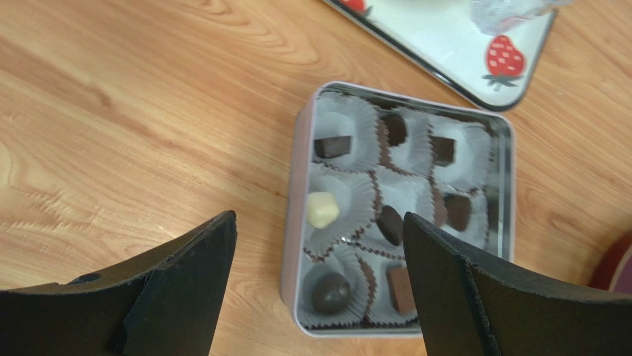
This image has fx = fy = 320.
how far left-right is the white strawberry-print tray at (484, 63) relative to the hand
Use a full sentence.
For the fingers to line up with the white strawberry-print tray at (484, 63), the hand should shift 17.3 centimetres right.
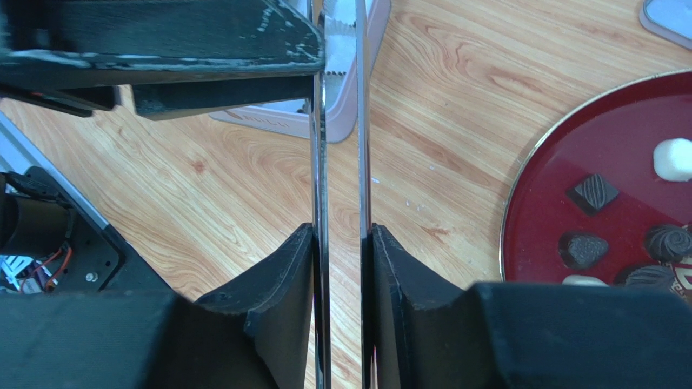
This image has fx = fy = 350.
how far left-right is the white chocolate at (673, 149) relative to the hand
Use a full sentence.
For the fingers to line up with the white chocolate at (673, 149), the hand should shift 25.7 centimetres right.
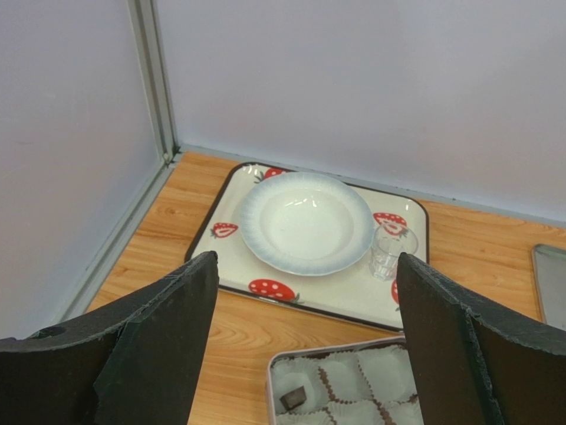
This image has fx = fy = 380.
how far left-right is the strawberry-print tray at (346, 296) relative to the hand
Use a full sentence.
For the fingers to line up with the strawberry-print tray at (346, 296), the hand should shift 5.4 centimetres right.
